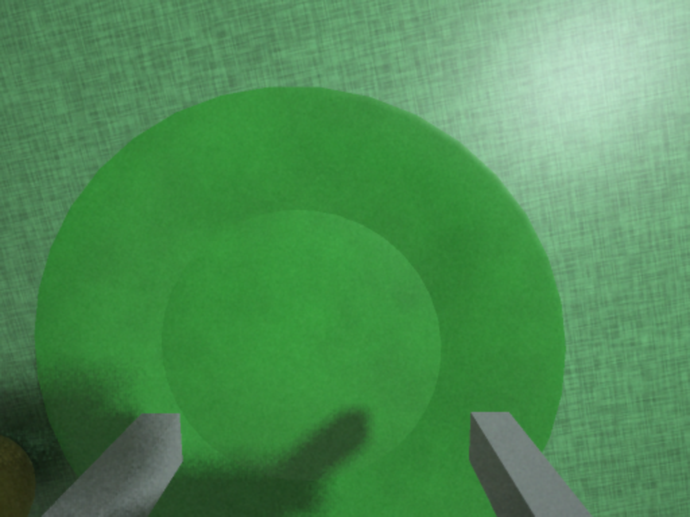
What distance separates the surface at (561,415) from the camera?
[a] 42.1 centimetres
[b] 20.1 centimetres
[b] 20.1 centimetres
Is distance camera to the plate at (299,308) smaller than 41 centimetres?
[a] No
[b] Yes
[b] Yes
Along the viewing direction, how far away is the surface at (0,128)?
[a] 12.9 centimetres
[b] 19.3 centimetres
[b] 19.3 centimetres
